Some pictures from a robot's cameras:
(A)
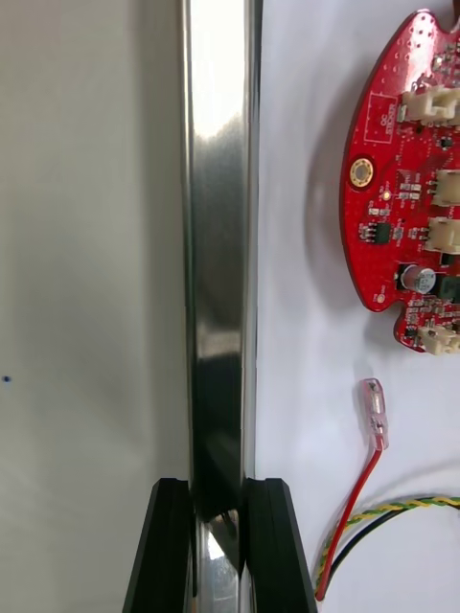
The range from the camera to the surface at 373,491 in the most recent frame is 15.1 cm.
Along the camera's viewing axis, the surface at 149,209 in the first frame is 10.4 cm out.
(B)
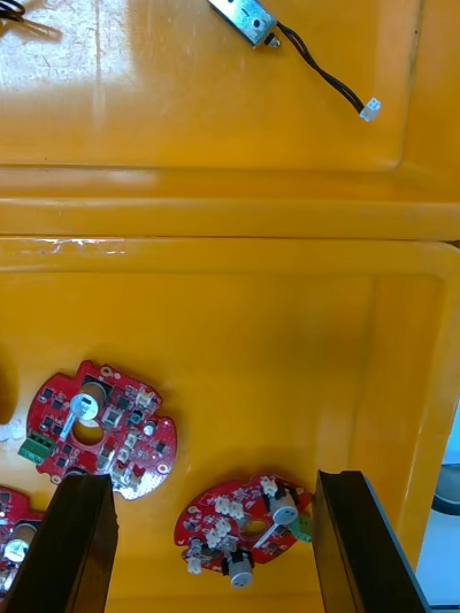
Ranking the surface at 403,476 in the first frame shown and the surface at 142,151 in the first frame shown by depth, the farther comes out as the surface at 403,476 in the first frame shown.
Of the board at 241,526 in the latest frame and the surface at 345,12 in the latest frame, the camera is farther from the board at 241,526 in the latest frame.
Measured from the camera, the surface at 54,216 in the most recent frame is 16.7 cm away.
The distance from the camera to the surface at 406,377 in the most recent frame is 22.6 cm.
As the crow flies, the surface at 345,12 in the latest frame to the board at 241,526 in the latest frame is 30.5 cm.
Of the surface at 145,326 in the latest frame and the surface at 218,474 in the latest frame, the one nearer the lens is the surface at 145,326 in the latest frame.
